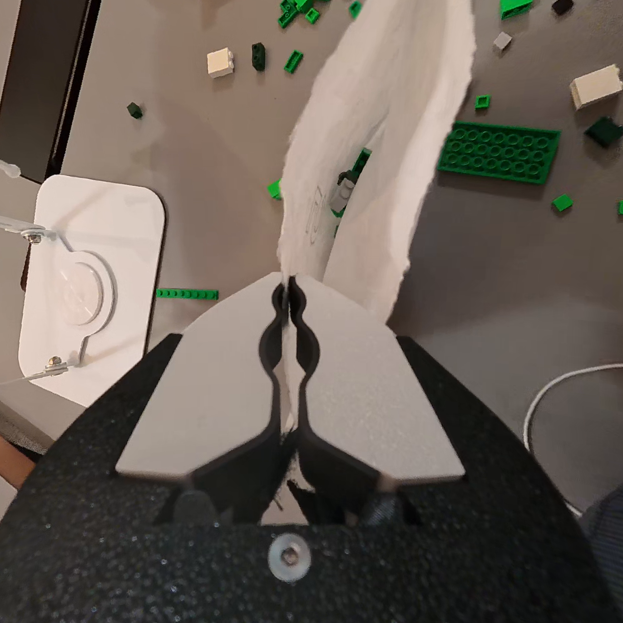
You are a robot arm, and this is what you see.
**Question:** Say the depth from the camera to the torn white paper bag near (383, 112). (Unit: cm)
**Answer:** That's 12.0 centimeters.

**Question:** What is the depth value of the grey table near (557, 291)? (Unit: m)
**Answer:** It's about 0.243 meters away.

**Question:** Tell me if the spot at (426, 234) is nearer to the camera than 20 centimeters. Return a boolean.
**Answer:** false

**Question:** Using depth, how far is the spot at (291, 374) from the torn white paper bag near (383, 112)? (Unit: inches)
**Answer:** roughly 4.4 inches

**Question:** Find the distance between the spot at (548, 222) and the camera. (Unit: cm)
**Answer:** Close to 24.2 centimeters.

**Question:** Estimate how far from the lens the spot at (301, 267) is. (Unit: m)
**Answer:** 0.131 meters.

